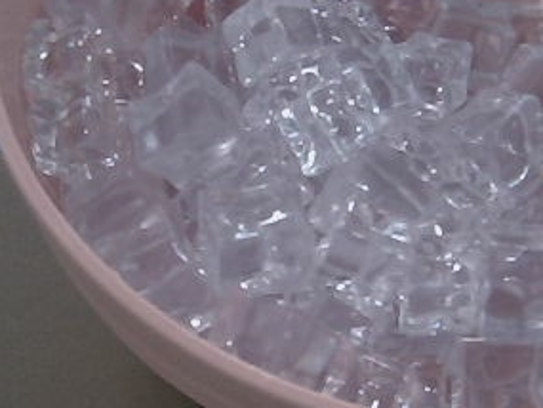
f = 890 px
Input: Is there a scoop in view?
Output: no
Input: How far back from the lens is the surface at 416,115? (Unit: inches)
Output: 9.4 in
